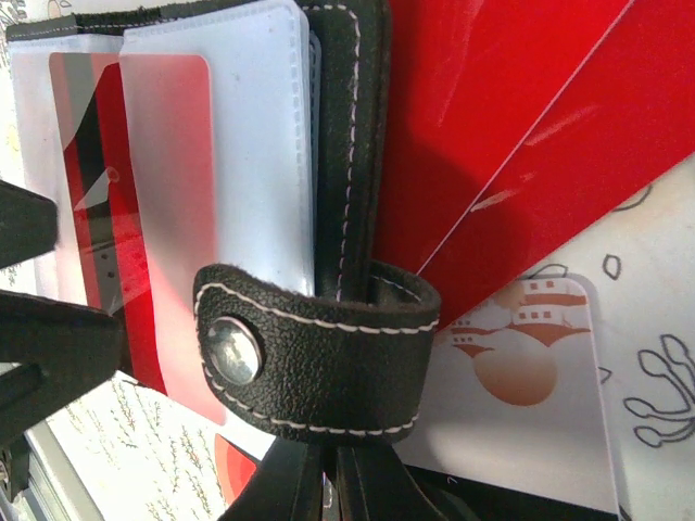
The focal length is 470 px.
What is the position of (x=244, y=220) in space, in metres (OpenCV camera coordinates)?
(-0.019, -0.007, 0.084)

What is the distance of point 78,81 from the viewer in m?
0.111

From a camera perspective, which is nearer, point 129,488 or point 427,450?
point 427,450

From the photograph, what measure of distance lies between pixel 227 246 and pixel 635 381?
0.070 meters

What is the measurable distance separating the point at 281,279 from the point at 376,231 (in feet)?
0.061

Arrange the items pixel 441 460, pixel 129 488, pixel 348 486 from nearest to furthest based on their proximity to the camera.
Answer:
pixel 348 486, pixel 441 460, pixel 129 488

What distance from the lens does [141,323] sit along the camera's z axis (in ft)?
0.390

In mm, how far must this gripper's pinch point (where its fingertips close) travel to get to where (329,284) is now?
36

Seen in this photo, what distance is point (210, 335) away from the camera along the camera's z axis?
0.065 metres

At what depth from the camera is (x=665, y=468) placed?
6.4cm

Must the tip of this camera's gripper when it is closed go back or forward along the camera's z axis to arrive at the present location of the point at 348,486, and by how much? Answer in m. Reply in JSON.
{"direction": "back", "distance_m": 0.031}

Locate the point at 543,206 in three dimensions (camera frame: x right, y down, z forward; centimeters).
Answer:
(2.6, -0.7, 6.3)

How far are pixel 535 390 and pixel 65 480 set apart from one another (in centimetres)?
27.4

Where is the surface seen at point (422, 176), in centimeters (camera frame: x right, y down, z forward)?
(1.2, -1.3, 7.3)

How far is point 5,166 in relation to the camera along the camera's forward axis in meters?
0.194

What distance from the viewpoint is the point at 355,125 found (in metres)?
0.068

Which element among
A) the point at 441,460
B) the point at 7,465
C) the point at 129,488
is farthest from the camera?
the point at 7,465

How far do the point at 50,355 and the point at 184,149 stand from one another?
0.154 ft

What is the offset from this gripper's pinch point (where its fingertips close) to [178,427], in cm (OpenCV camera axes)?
(-5.3, 2.0, 5.5)

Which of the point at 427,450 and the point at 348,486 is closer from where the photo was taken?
the point at 348,486

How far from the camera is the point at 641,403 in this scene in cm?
6.4

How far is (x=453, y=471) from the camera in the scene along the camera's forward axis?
8.4 cm

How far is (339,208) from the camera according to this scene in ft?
0.240

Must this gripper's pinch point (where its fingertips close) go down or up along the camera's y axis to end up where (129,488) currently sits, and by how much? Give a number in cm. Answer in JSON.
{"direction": "down", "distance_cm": 6.2}

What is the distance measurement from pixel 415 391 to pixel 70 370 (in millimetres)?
69
